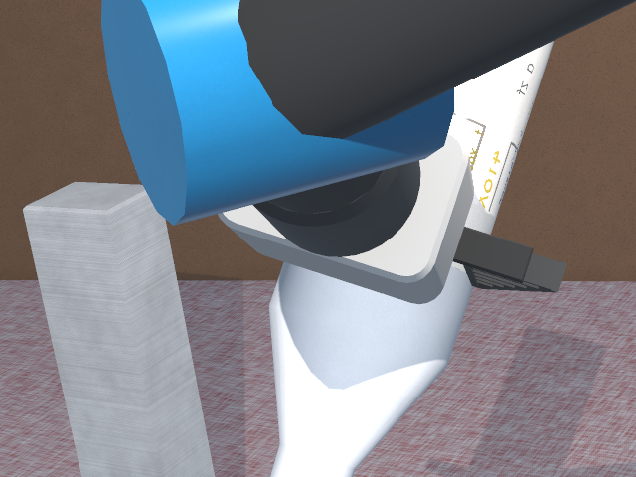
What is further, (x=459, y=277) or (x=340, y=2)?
(x=459, y=277)

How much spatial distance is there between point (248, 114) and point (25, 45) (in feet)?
11.84

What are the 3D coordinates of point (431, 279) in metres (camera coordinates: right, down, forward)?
(0.036, 0.013, 0.510)

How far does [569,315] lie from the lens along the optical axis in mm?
3353

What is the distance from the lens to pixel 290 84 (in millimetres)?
330

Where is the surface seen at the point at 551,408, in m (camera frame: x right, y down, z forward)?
(0.422, 0.308, 2.955)

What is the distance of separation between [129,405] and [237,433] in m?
0.92

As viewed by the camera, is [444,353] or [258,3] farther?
[444,353]

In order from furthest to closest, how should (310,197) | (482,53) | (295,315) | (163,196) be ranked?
(295,315)
(310,197)
(163,196)
(482,53)

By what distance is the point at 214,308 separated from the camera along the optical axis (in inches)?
145.99

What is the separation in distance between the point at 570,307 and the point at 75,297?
151.5cm

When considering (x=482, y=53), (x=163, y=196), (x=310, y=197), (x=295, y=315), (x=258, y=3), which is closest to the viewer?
(x=482, y=53)

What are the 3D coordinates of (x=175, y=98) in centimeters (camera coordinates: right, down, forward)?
(-2.9, -2.8, 33.0)

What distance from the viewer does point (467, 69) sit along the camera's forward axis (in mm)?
308

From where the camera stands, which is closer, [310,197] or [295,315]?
[310,197]

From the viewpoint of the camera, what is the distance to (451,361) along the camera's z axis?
10.581 feet

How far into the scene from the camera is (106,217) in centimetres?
205.2

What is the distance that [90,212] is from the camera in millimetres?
2066

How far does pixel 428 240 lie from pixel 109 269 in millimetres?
1617

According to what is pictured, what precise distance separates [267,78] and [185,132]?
0.02m

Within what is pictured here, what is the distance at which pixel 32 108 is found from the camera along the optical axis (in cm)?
391.1

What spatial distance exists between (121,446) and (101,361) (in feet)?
0.41

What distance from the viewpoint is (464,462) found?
9.215 ft
